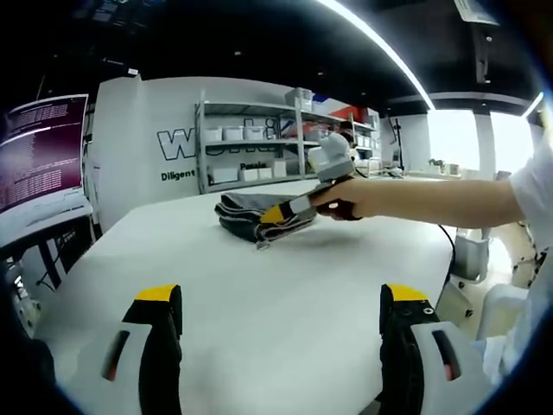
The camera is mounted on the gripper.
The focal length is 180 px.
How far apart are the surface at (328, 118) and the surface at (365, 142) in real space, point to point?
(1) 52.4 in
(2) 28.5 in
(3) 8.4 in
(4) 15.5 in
(1) 52.4 in
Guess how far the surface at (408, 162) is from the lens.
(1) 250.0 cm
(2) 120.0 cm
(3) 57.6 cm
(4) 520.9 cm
(4) 520.9 cm
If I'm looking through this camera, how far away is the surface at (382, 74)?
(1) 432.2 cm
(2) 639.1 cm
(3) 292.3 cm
(3) 292.3 cm
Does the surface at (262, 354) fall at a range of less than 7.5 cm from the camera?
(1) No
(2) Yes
(1) No
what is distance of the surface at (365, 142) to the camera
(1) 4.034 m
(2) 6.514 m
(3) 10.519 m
(1) 4.034 m
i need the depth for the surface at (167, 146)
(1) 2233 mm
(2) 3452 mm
(1) 2233 mm
